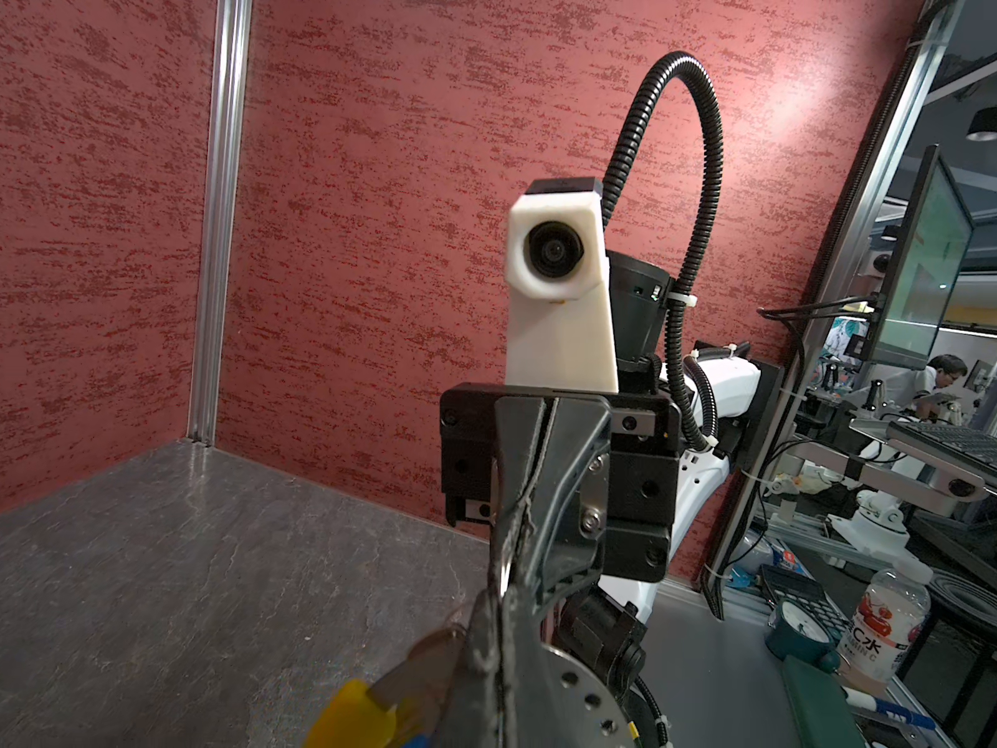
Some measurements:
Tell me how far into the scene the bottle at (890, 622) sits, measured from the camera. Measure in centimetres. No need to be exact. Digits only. 61
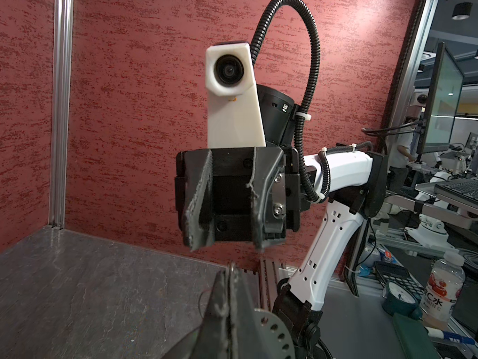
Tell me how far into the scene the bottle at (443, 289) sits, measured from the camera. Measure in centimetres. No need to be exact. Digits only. 64
